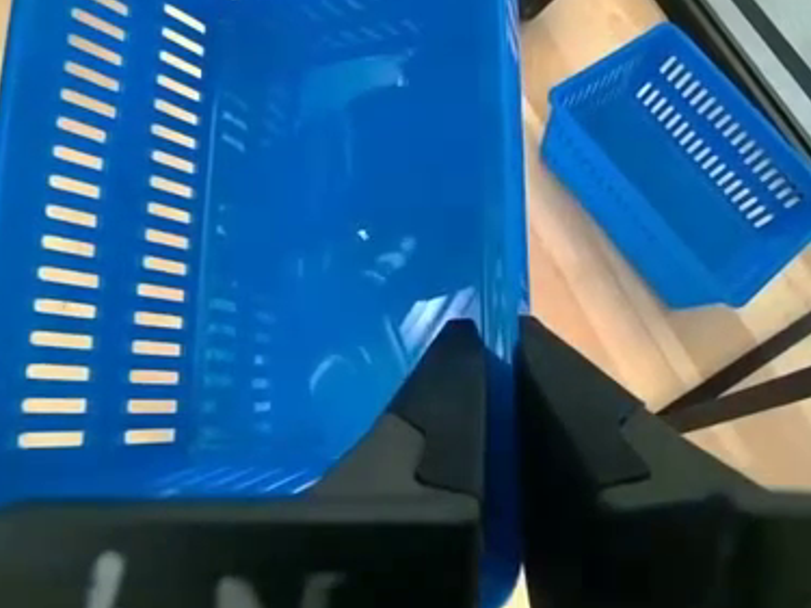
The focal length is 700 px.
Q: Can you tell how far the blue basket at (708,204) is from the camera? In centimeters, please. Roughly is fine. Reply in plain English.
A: The blue basket at (708,204) has a depth from the camera of 46 centimeters.
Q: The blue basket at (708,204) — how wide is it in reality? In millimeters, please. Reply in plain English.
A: The span of the blue basket at (708,204) from edge to edge is 161 millimeters.
